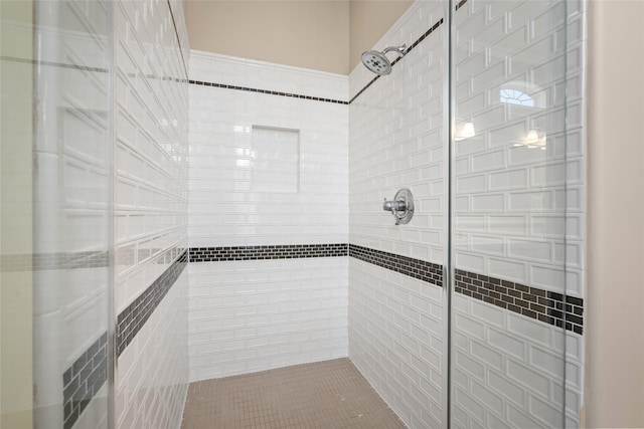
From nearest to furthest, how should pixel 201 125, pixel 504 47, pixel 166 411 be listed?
pixel 504 47
pixel 166 411
pixel 201 125

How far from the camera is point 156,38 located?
112cm

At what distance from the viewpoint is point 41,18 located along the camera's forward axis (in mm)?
410

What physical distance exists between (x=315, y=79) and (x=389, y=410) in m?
2.34

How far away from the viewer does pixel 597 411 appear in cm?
75

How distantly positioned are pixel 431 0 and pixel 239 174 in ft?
5.00

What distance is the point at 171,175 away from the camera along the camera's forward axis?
1471mm

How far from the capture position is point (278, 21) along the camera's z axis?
225cm

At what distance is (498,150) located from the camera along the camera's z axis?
87 centimetres

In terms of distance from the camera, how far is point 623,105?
71 cm

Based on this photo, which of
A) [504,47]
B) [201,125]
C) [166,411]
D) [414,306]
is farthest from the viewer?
[201,125]

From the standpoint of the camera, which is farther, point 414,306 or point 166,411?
point 414,306

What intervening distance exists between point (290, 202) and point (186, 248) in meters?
0.79

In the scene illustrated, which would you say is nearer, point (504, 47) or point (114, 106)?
point (114, 106)

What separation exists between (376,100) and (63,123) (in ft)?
5.95

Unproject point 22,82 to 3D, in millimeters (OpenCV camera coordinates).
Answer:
(-381, -168, 377)

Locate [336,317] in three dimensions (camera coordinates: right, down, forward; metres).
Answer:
(0.12, 0.83, 2.38)

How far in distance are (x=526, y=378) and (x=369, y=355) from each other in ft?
4.48

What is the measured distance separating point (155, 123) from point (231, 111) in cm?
107

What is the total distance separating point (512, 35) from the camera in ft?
2.75

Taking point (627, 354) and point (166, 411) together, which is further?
point (166, 411)

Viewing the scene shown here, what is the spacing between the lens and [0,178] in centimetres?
35

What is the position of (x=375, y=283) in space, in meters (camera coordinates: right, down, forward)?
(0.36, 0.46, 1.99)
